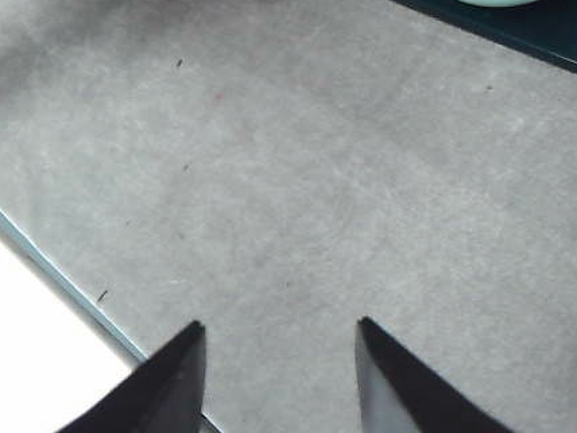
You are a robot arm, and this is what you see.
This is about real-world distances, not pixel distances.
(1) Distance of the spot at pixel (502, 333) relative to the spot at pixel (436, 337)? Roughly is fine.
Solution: About 1 inch
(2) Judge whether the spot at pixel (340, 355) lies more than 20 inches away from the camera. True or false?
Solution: False
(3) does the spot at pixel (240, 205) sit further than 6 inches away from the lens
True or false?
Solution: True
